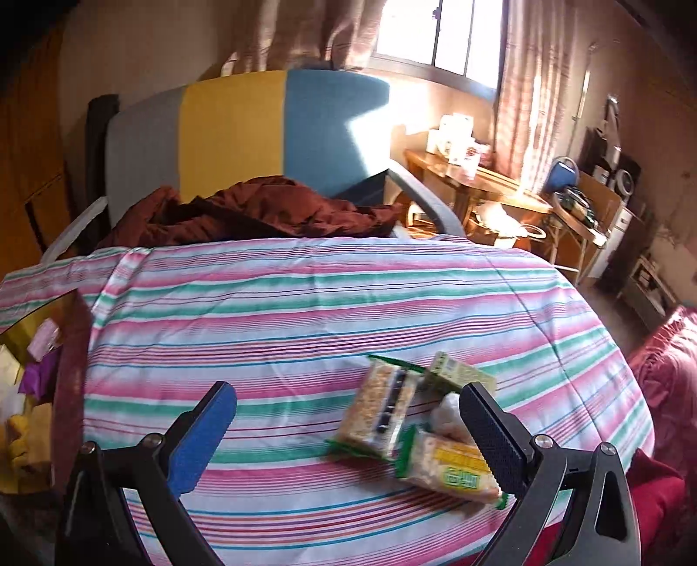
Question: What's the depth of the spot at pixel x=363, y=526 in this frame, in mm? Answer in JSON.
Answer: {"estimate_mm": 156}

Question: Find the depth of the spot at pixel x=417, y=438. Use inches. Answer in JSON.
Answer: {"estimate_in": 8.0}

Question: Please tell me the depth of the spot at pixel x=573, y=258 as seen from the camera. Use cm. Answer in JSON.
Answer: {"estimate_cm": 136.2}

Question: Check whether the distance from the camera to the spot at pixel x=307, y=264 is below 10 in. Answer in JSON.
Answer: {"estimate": false}

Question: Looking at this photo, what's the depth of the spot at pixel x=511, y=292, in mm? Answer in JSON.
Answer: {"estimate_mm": 396}

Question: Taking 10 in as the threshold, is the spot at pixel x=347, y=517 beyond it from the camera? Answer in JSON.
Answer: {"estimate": false}

